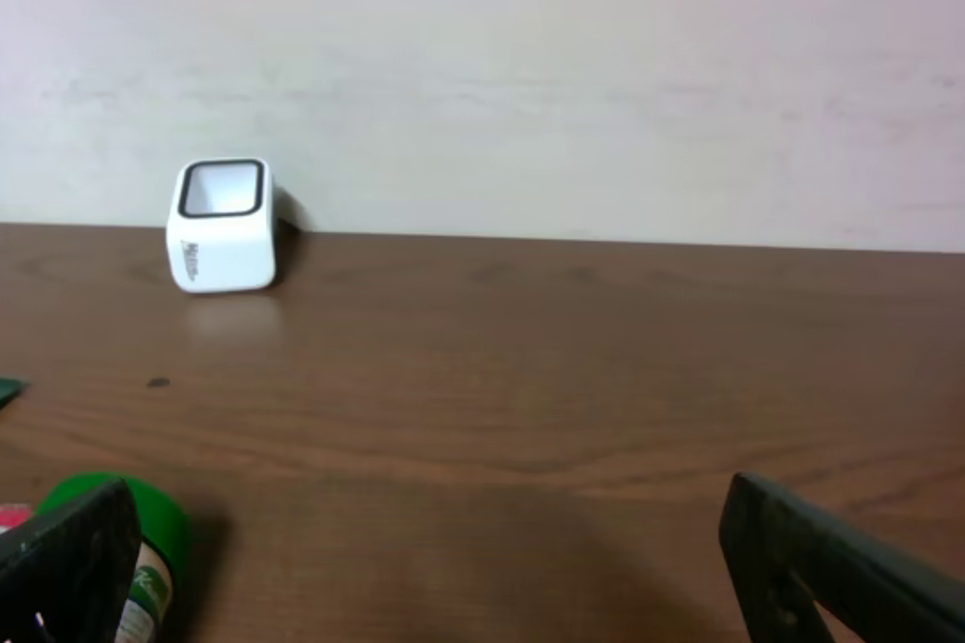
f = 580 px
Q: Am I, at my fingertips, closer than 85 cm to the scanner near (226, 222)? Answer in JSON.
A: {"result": true}
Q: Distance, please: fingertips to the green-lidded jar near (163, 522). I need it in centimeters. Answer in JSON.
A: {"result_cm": 18.5}
